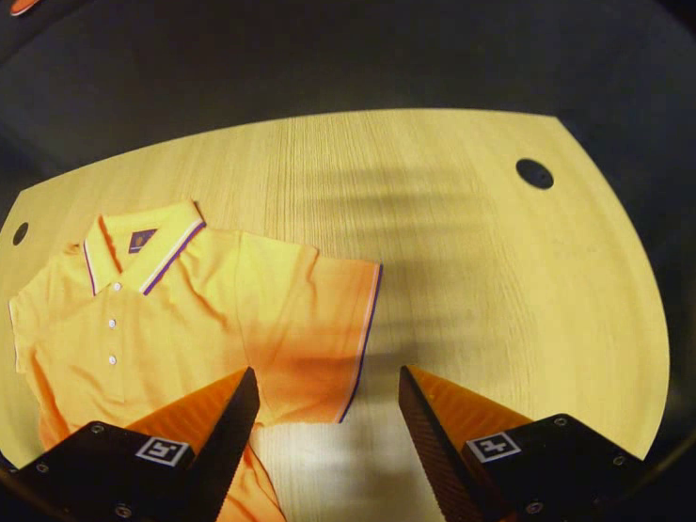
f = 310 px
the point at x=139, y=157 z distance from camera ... 13.8 inches
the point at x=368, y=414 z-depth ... 7.7 inches
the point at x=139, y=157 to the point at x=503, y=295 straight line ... 19.9 inches
